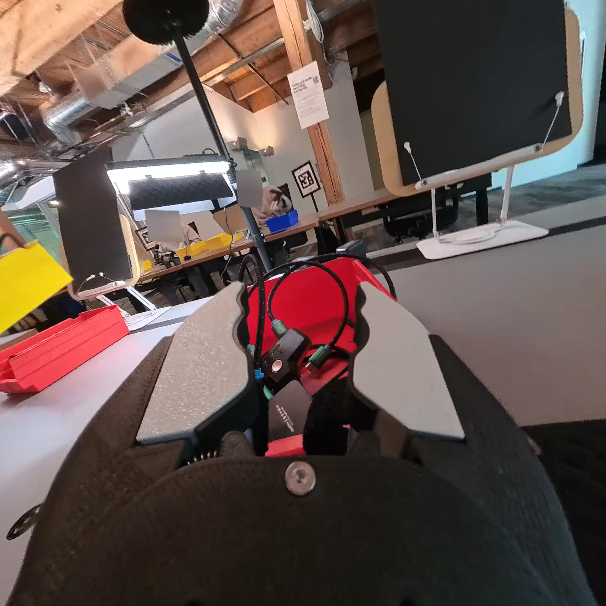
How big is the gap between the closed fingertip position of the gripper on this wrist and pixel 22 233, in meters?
7.32

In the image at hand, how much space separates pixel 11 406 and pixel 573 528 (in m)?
0.96

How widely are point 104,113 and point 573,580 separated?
557.5cm

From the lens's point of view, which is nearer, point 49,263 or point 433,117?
point 49,263

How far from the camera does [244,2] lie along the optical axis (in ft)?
10.23

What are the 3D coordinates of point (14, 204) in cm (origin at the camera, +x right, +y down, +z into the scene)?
(-528.5, -180.6, 465.6)

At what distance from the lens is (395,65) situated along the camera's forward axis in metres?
0.52

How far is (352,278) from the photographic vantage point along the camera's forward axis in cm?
42.5

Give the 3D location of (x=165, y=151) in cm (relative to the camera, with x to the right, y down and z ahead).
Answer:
(-254.9, -280.6, 471.5)

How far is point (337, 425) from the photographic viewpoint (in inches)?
7.17

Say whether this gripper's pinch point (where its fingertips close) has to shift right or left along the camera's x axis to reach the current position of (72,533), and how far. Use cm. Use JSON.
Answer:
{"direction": "left", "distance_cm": 4.1}

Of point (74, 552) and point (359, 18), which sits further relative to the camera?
point (359, 18)

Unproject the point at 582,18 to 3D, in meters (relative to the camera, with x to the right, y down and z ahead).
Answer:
(3.374, -3.435, 3.069)

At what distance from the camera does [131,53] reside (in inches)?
105.50

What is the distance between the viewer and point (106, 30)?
10.219 ft

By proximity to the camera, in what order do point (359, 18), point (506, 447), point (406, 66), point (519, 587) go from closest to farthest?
point (519, 587), point (506, 447), point (406, 66), point (359, 18)

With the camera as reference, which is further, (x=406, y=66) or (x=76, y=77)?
(x=76, y=77)

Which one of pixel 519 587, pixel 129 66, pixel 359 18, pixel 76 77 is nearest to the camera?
pixel 519 587

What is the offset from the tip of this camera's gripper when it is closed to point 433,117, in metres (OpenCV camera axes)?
(0.263, -0.363, 0.369)

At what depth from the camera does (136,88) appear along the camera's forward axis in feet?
9.89

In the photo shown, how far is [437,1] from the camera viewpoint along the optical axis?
0.48 metres

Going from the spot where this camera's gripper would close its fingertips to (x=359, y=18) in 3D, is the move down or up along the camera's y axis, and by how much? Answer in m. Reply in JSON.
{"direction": "up", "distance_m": 5.168}

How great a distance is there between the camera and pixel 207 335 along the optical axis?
9.0 cm

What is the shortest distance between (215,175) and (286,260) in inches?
58.76

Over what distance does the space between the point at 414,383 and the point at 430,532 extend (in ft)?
0.12

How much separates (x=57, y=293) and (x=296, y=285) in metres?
4.29

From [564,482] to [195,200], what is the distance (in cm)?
72.7
